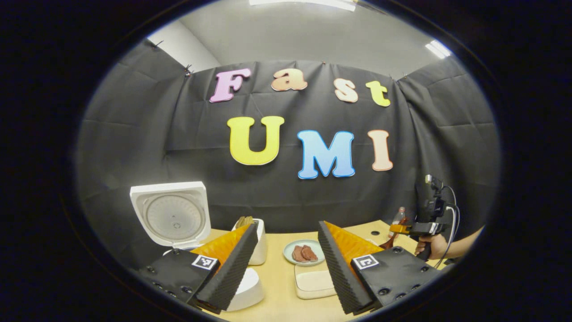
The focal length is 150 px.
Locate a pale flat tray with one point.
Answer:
[315, 281]

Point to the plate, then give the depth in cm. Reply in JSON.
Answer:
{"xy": [304, 252], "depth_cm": 54.7}

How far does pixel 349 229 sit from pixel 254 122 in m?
1.00

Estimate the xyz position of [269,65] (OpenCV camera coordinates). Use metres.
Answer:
(-0.141, -0.876, 0.866)

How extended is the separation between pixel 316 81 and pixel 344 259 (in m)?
1.09

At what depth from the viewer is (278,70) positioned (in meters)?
0.86

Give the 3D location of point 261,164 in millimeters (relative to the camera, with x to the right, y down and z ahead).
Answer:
(-155, 5, 839)

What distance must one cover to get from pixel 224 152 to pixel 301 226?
732mm

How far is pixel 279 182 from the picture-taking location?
0.85 metres

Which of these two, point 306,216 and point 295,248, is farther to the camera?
point 306,216

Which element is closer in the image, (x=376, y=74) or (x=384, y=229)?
(x=384, y=229)

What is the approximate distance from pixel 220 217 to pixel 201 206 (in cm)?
51.6

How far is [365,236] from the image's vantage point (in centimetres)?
64.7

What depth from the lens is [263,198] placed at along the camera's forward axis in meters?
0.84

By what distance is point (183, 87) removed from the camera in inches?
32.10

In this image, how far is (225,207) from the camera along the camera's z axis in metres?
0.82

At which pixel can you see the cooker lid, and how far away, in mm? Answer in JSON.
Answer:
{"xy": [172, 214], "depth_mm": 304}

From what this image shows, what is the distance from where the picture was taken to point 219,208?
2.663 ft

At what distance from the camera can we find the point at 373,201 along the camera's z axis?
0.84 metres

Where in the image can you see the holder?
(259,246)

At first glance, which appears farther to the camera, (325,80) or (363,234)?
(325,80)
